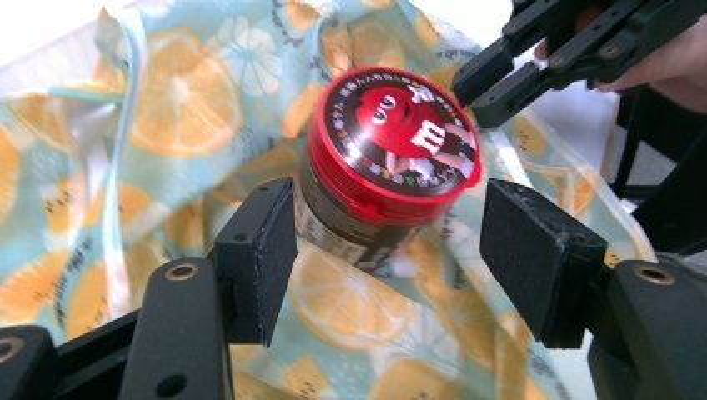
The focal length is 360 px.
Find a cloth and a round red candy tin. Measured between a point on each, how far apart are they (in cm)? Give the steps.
Cloth: pixel (140, 147), depth ≈ 13.8 cm
Round red candy tin: pixel (391, 165), depth ≈ 12.2 cm
Gap in the image plane ≈ 9.4 cm
Depth gap = 13.8 − 12.2 = 1.6 cm
Straight-line distance = √(gap in the image plane² + depth gap²) = √(9.4² + 1.6²) = 9.5 cm
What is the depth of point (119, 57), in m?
0.150
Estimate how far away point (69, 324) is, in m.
0.120
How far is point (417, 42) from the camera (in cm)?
22.5
